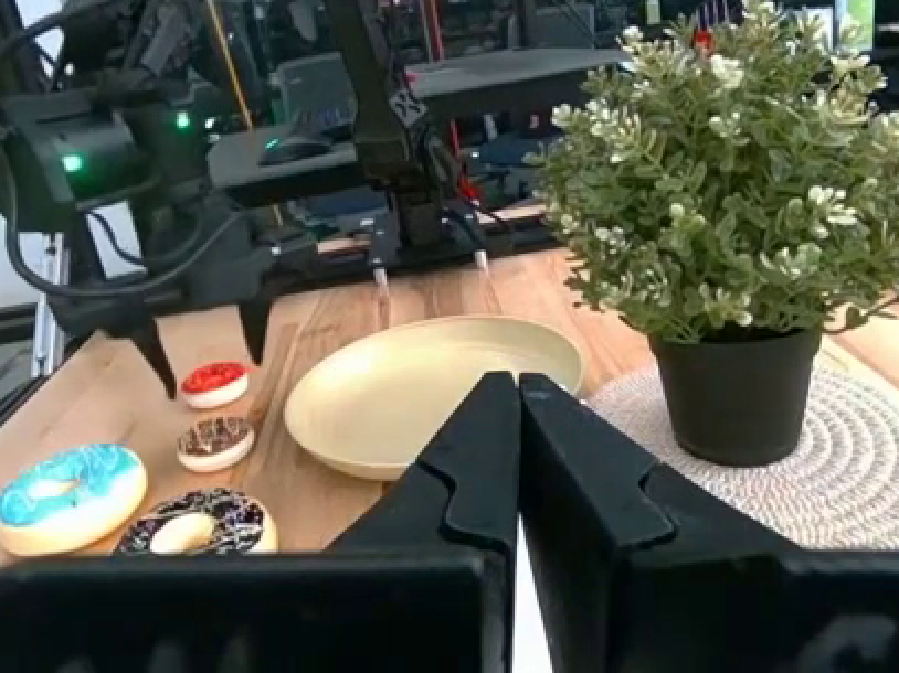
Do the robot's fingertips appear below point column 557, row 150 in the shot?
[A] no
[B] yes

[B] yes

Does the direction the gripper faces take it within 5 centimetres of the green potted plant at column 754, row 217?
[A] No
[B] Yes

[A] No

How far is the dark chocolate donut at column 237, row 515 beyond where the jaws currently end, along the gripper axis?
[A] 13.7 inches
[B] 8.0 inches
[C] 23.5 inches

[B] 8.0 inches

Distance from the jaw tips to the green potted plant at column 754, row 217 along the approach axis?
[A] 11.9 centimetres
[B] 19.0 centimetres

[B] 19.0 centimetres

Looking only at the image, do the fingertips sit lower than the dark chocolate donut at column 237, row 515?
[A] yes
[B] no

[B] no

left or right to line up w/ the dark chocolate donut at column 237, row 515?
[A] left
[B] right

[A] left

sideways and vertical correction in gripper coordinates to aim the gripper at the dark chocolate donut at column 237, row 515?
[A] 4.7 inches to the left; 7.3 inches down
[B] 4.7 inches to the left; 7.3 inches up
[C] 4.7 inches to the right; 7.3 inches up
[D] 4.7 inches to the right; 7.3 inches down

[A] 4.7 inches to the left; 7.3 inches down

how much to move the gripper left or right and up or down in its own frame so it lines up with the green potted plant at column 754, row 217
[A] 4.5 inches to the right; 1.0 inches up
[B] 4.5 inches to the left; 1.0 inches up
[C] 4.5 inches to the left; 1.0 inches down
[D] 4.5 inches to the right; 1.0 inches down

[D] 4.5 inches to the right; 1.0 inches down

